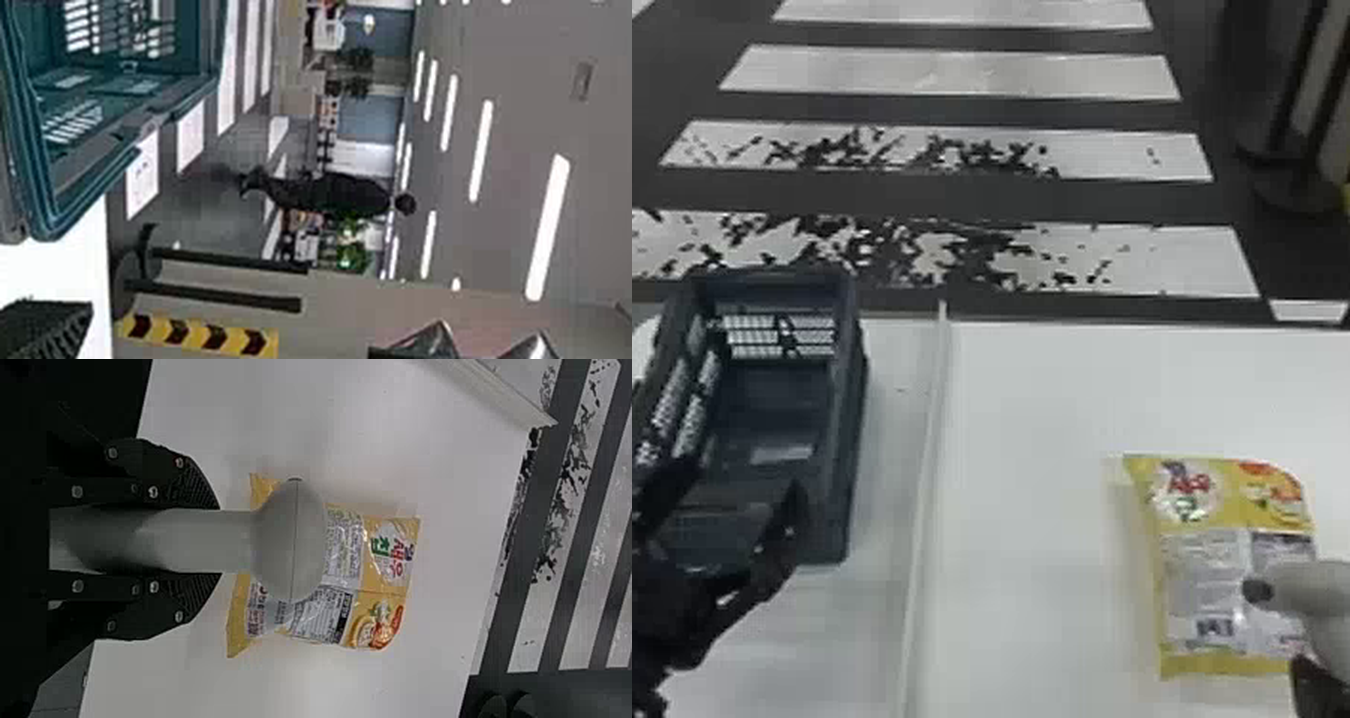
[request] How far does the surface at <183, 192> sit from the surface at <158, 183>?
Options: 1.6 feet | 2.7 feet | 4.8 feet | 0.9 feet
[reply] 1.6 feet
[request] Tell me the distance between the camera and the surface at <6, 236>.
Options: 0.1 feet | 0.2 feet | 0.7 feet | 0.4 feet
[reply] 0.7 feet
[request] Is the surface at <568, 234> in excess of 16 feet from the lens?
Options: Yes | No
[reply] No
